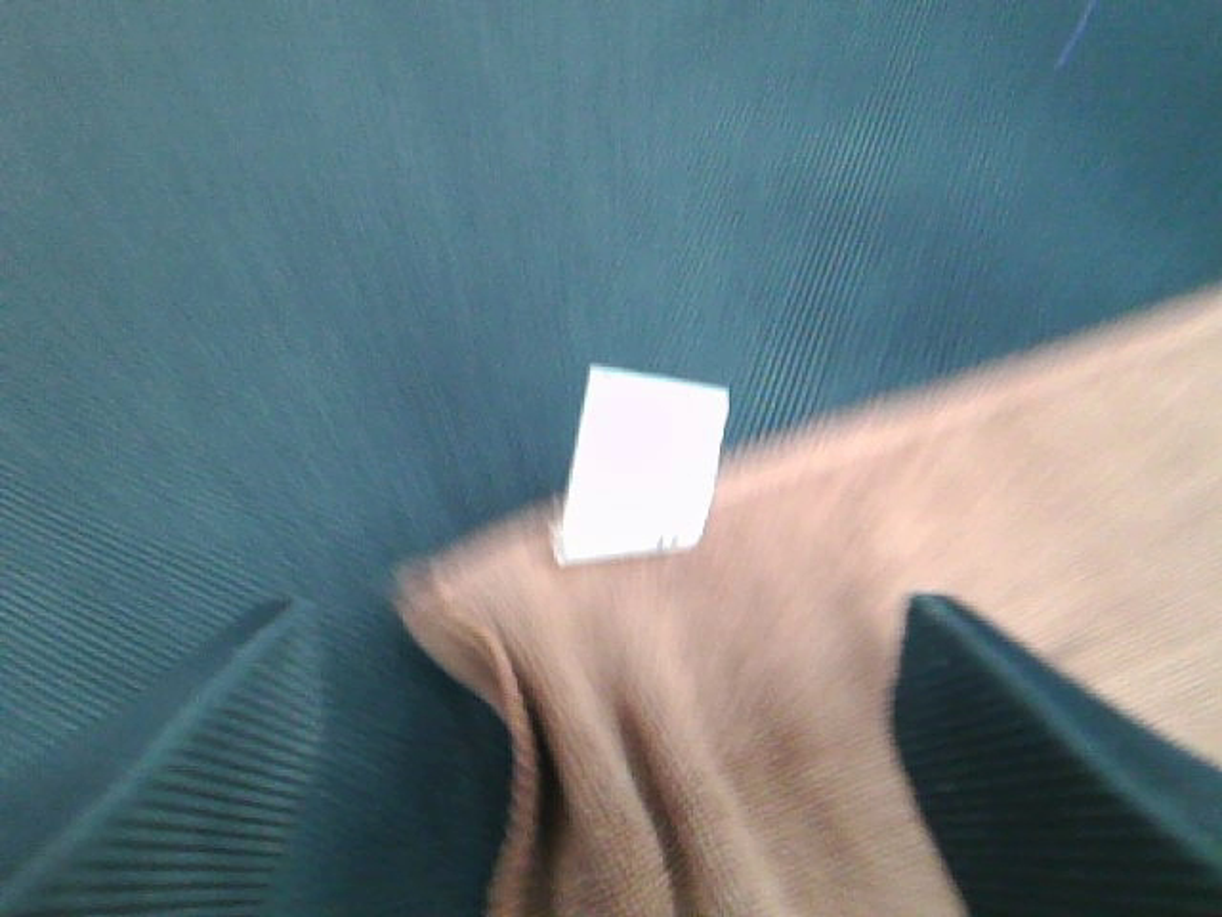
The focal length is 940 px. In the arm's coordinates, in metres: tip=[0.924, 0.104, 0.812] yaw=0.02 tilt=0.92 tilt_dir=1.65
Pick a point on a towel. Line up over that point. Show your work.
Towel: at (694, 698)
Where the gripper would land: (627, 789)
Offset right in the picture ≈ 0.013 m
Offset up in the picture ≈ 0.018 m
Picture right, in the arm's axes = (cos(yaw), sin(yaw)) = (cos(0.02), sin(0.02)) = (1.000, 0.020)
Picture up, in the arm's axes = (-sin(yaw), cos(yaw)) = (-0.020, 1.000)
Move = offset right × picture right + offset up × picture up = 0.013 × (1.000, 0.020) + 0.018 × (-0.020, 1.000) = (0.013, 0.018) m
Goal = tip + move = (0.924, 0.104) + (0.013, 0.018) = (0.937, 0.122) m
Length of the move = √(0.013² + 0.018²) = 0.022 m
Lined up before moving (within 0.02 m)? 0.022 ≥ 0.02, so no
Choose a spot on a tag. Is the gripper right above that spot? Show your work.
Tag: at (646, 453)
Where the gripper would land: (627, 789)
Offset right in the picture ≈ 0.005 m
Offset up in the picture ≈ 0.075 m
Picture right, in the arm's axes = (cos(yaw), sin(yaw)) = (cos(0.02), sin(0.02)) = (1.000, 0.020)
Picture up, in the arm's axes = (-sin(yaw), cos(yaw)) = (-0.020, 1.000)
Move = offset right × picture right + offset up × picture up = 0.005 × (1.000, 0.020) + 0.075 × (-0.020, 1.000) = (0.004, 0.075) m
Goal = tip + move = (0.924, 0.104) + (0.004, 0.075) = (0.928, 0.179) m
Length of the move = √(0.004² + 0.075²) = 0.075 m
Lined up (within 0.02 m)? 0.075 ≥ 0.02, so no
